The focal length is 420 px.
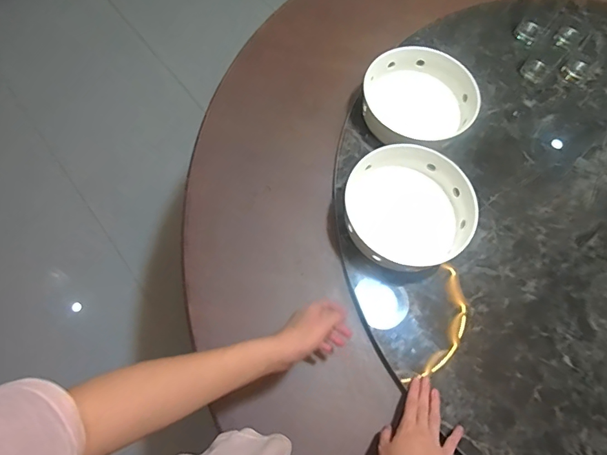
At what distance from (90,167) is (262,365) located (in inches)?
49.65

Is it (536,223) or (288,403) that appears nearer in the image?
(288,403)

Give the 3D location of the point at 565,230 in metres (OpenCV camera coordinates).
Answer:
(0.512, 0.004, 0.831)

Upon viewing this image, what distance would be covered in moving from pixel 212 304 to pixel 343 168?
1.199 ft

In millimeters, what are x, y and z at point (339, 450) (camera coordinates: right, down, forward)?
(56, 355, 690)

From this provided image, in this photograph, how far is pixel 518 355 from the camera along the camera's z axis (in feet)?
2.384

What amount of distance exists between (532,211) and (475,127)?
207mm

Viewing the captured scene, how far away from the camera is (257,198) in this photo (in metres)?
0.863

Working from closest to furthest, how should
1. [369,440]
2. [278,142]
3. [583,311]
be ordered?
1. [369,440]
2. [583,311]
3. [278,142]

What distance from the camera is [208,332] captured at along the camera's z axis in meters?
0.748

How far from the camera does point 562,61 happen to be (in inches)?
38.34

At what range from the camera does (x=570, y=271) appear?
81.0cm

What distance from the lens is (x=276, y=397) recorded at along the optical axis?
0.711 metres

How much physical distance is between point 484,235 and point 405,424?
0.383 m

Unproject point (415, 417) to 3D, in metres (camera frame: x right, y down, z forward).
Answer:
(0.171, 0.292, 0.664)

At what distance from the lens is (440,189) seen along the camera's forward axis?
2.765 ft

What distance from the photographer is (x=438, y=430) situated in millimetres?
665

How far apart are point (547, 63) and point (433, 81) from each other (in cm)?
27.7

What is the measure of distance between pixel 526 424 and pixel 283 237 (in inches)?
20.26

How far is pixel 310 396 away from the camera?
71.4cm

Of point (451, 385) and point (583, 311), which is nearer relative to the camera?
point (451, 385)

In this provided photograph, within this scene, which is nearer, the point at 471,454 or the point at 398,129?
the point at 471,454

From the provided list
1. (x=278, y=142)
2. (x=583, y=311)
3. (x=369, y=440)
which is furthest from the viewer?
(x=278, y=142)
